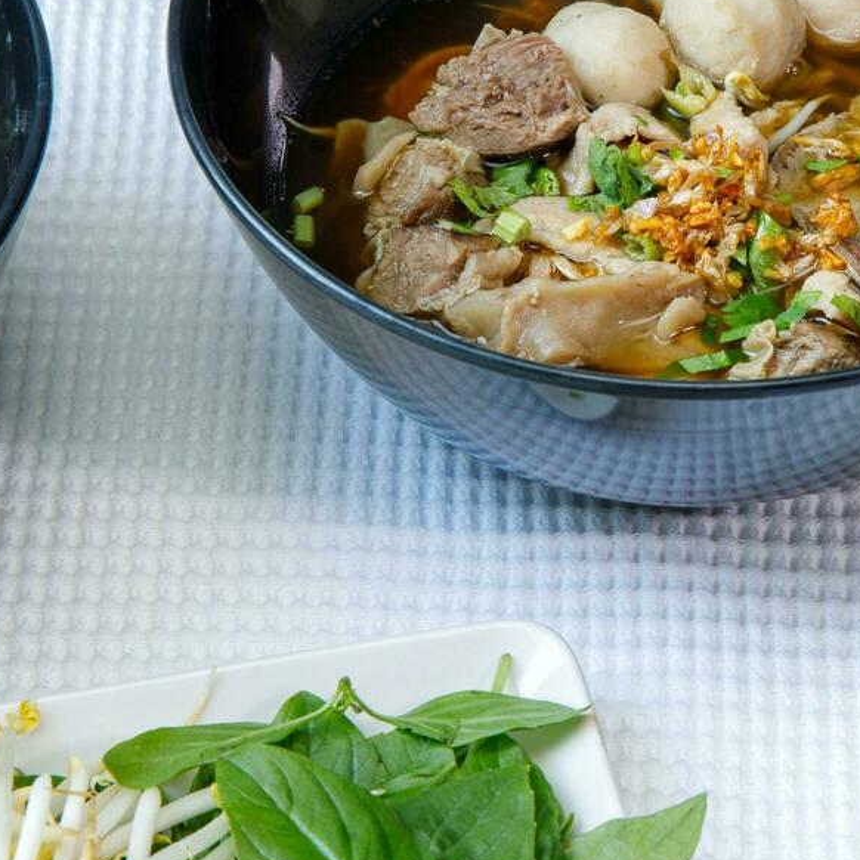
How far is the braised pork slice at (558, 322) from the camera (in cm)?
62.9
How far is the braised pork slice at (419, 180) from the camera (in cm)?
65.6
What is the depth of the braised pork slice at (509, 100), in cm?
66.7
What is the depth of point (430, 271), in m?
0.64
